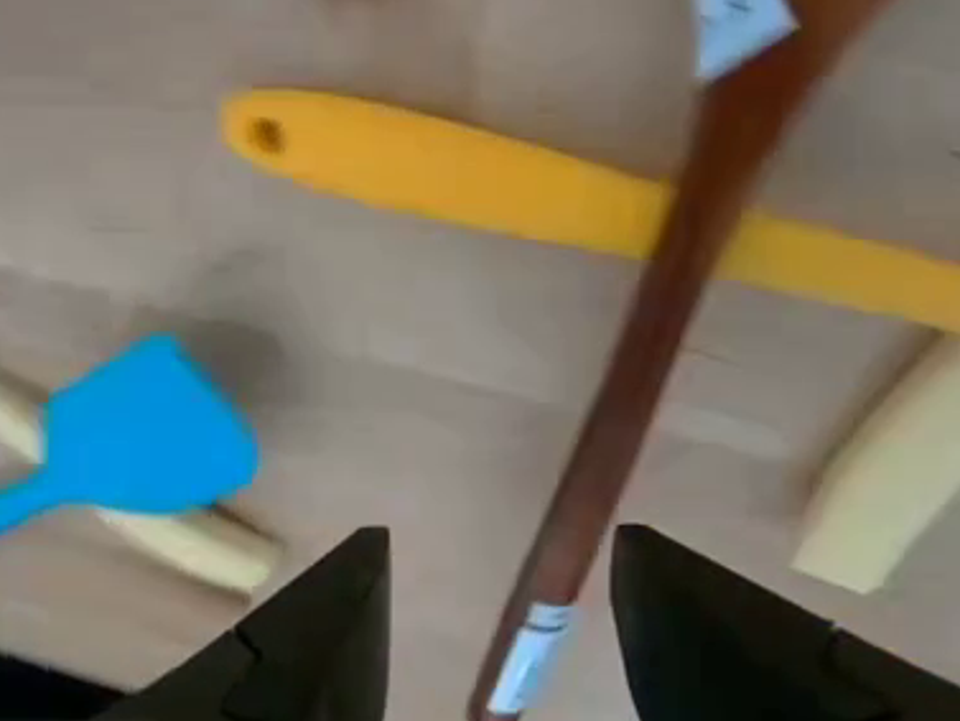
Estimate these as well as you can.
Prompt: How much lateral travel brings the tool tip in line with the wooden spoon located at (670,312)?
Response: right 3.0 centimetres

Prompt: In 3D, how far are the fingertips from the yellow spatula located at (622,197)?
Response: about 6.1 centimetres

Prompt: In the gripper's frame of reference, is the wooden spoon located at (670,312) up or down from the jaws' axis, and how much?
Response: up 2.6 centimetres

